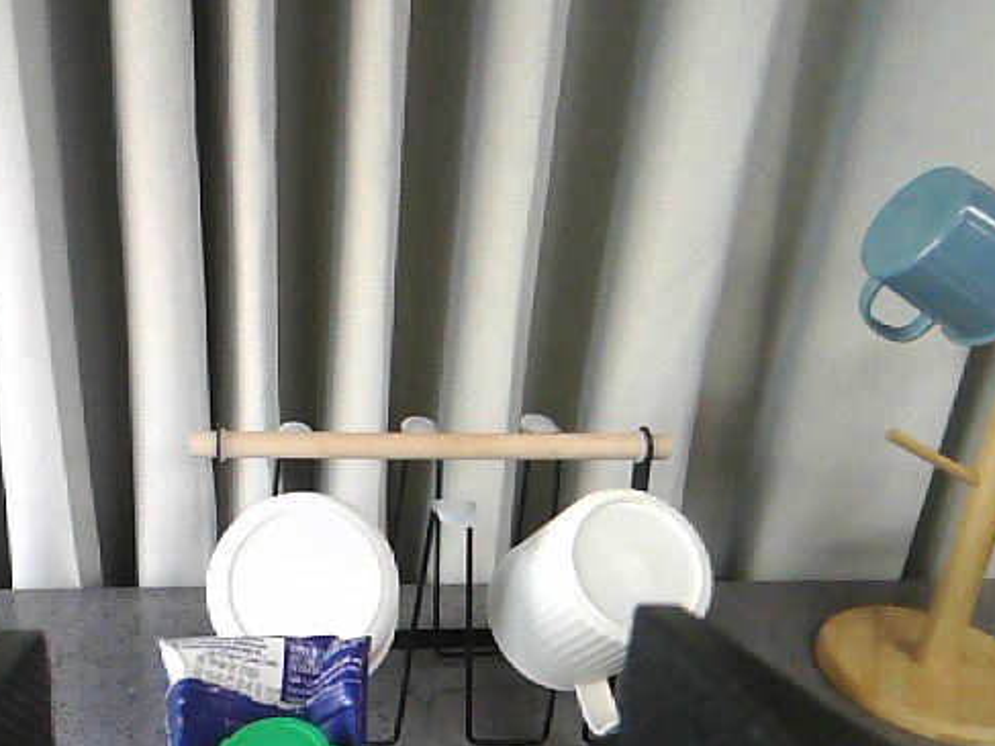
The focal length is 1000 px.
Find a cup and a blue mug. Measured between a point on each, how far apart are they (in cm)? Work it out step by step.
Cup: pixel (618, 552), depth: about 45.6 cm
Blue mug: pixel (940, 242), depth: about 49.5 cm
Gap across the image: about 22.3 cm
Depth gap = 49.5 - 45.6 = 3.9 cm
Distance = sqrt(gap across the image^2 + depth gap^2) = sqrt(22.3^2 + 3.9^2) = 22.6 cm
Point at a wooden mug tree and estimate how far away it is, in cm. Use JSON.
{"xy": [918, 667], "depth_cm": 61.6}
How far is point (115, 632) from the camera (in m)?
0.633
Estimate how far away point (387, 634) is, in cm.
44.4
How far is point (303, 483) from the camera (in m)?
0.643
